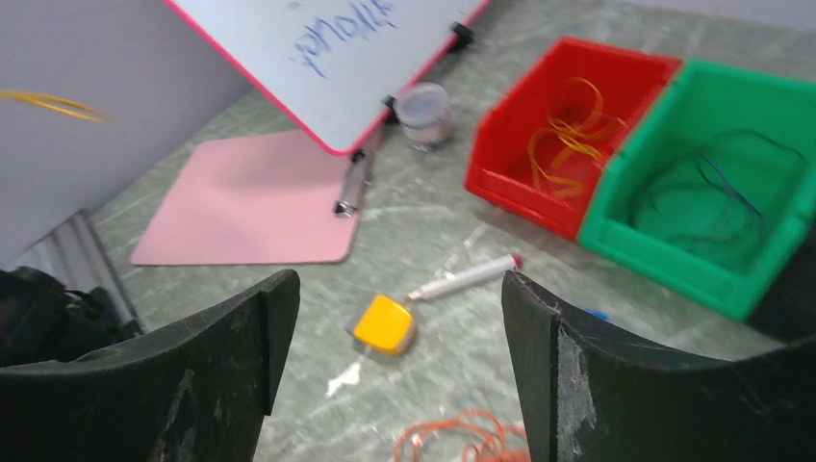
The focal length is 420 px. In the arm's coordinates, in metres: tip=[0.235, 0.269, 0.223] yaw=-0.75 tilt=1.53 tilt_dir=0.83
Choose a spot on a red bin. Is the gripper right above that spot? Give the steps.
Red bin: pixel (559, 124)
Where the gripper would land: (484, 421)
Gap right in the image ≈ 0.113 m
Gap up in the image ≈ 0.294 m
Image right, in the arm's axes = (cos(yaw), sin(yaw)) = (cos(-0.75), sin(-0.75)) = (0.732, -0.682)
Image up, in the arm's axes = (-sin(yaw), cos(yaw)) = (0.682, 0.732)
Move = gap right × image right + gap up × image up = 0.113 × (0.732, -0.682) + 0.294 × (0.682, 0.732) = (0.283, 0.138) m
Goal = tip + move = (0.235, 0.269) + (0.283, 0.138) = (0.518, 0.407) m
Length of the move = √(0.283² + 0.138²) = 0.315 m
Lined up (within 0.02 m)? 0.315 ≥ 0.02, so no
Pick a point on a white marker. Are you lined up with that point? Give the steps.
White marker: pixel (488, 269)
Where the gripper would land: (484, 421)
Gap right in the image ≈ 0.017 m
Gap up in the image ≈ 0.123 m
Image right, in the arm's axes = (cos(yaw), sin(yaw)) = (cos(-0.75), sin(-0.75)) = (0.732, -0.682)
Image up, in the arm's axes = (-sin(yaw), cos(yaw)) = (0.682, 0.732)
Move = gap right × image right + gap up × image up = 0.017 × (0.732, -0.682) + 0.123 × (0.682, 0.732) = (0.096, 0.078) m
Goal = tip + move = (0.235, 0.269) + (0.096, 0.078) = (0.331, 0.347) m
Length of the move = √(0.096² + 0.078²) = 0.124 m
Lined up (within 0.02 m)? 0.124 ≥ 0.02, so no
